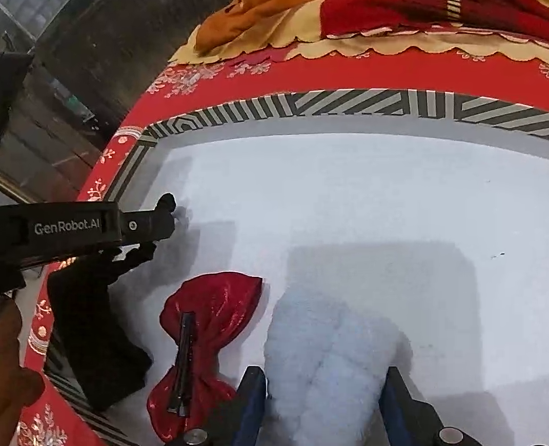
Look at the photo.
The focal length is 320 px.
Camera distance of the red bow at (206,342) in mm?
152
How much is the distance from pixel (383,314) to the red bow at (206,342) in mm?
90
Say how far pixel (194,185) is from pixel (261,132). I need it in mm.
64
Give the depth of pixel (186,391) relative to the camera. I need it in mm.
136
Can you estimate how far pixel (309,174) is from pixel (85,177) in mm?
1524
